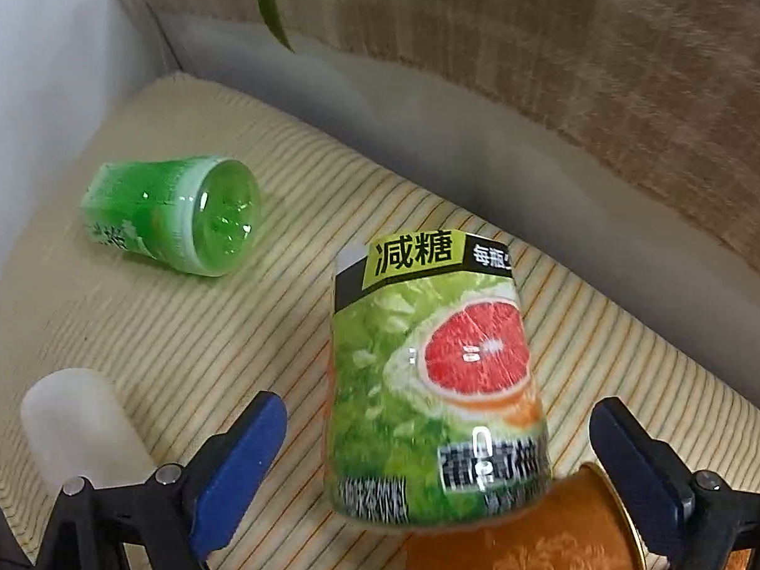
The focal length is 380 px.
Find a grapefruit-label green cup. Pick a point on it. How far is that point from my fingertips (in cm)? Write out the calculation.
Where the fingertips would meet: at (437, 390), depth ≈ 12.9 cm
Grapefruit-label green cup: at (437, 424), depth ≈ 9.9 cm
Ahead = object depth - fingertip depth = 9.9 - 12.9 = -3.0 cm
Right of the fingertips ≈ 0.0 cm
Down from the fingertips ≈ 0.1 cm
Straight-line distance = √(ahead² + right² + down²) = √((-3.0)² + 0.0² + 0.1²) = 3.0 cm
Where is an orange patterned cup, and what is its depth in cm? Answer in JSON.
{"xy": [568, 559], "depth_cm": 9.8}
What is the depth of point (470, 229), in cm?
21.5
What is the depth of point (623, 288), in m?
0.237
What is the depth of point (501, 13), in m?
0.131
